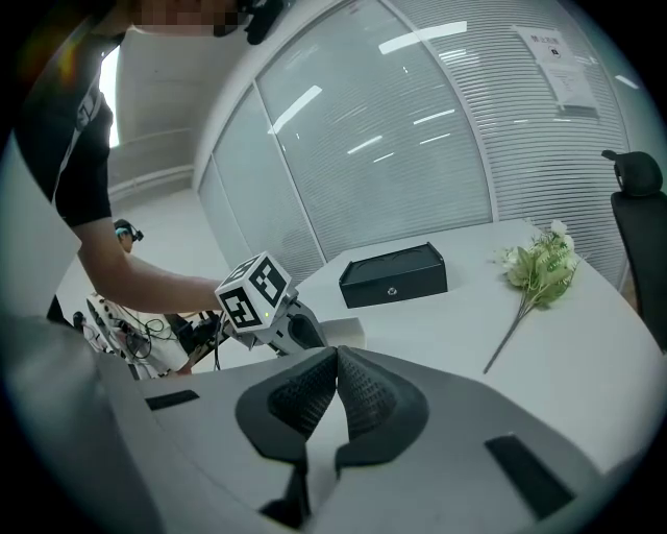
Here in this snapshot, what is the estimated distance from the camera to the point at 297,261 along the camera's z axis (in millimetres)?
1488

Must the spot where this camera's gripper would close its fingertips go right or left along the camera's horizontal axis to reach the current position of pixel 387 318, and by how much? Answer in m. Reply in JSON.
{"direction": "right", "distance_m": 0.117}

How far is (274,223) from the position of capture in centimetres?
142.7

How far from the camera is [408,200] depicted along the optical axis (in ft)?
2.53

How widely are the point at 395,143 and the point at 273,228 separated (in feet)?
4.09

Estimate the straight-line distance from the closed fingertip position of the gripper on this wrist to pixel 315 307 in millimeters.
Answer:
389

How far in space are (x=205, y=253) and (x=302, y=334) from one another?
3.09 metres

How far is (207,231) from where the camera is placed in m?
2.39

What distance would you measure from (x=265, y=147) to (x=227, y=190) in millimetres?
936

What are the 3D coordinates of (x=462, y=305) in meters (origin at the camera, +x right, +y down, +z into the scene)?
(0.251, 0.070, 0.260)

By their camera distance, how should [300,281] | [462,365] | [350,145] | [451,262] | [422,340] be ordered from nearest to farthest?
1. [462,365]
2. [422,340]
3. [451,262]
4. [350,145]
5. [300,281]

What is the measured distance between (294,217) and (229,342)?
105.8 cm

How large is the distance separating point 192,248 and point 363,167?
9.826 ft

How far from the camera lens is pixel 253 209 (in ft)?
4.94

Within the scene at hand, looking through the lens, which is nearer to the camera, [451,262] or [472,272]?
[472,272]

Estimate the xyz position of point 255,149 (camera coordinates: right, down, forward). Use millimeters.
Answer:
(-722, -1091, 1141)

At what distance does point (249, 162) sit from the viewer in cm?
124.5

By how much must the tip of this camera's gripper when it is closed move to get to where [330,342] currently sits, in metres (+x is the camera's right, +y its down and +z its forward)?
(-0.002, 0.093, 0.194)

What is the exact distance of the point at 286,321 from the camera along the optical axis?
0.24 meters

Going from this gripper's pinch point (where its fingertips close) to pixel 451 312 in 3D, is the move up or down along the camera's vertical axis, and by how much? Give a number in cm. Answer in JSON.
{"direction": "down", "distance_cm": 2.9}

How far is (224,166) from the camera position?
4.850ft

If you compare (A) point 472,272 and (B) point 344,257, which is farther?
(B) point 344,257

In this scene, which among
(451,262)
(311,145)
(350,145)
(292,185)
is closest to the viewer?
(451,262)

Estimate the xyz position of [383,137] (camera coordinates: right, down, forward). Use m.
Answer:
(0.252, -0.705, 0.676)

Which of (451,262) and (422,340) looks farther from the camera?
(451,262)

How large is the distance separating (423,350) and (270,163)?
153.9cm

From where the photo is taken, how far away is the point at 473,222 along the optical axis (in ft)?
2.07
